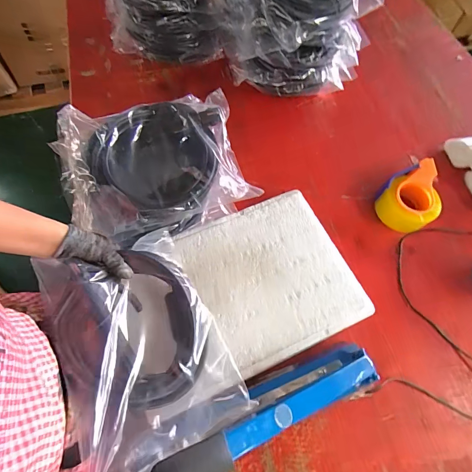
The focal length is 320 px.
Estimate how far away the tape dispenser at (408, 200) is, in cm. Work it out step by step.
Edges: (374, 210), (437, 173)
Actual size ≈ 16.5 cm
Size in the image = √((437 - 374)² + (210 - 173)²) = 73 px
Distance from the camera = focal length × actual size / size in the image = 320 × 16.5 / 73 = 72.3 cm
